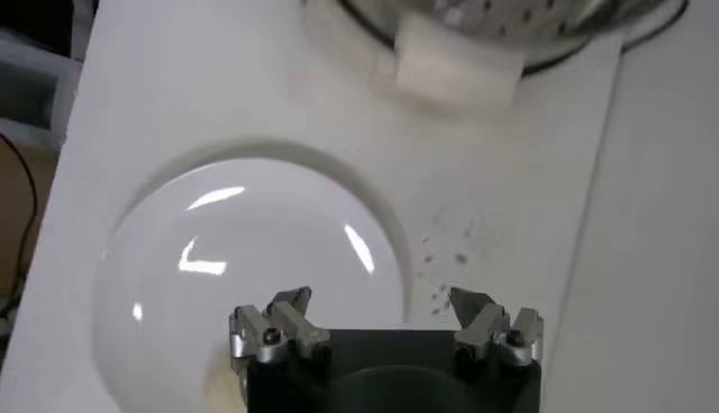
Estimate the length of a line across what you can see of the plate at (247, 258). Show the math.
Real size ≈ 29.5 cm
Edges: (94, 323), (372, 218)
Apparent size = √((372 − 94)² + (323 − 218)²) = 297 px
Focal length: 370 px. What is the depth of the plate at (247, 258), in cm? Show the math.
Depth = focal length × real size / apparent size = 370 × 29.5 / 297 = 36.8 cm
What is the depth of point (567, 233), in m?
0.481
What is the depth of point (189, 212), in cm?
37.9
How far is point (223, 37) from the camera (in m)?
0.393
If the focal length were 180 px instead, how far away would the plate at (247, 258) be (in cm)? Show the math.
Depth = focal length × real size / apparent size = 180 × 29.5 / 297 = 17.9 cm
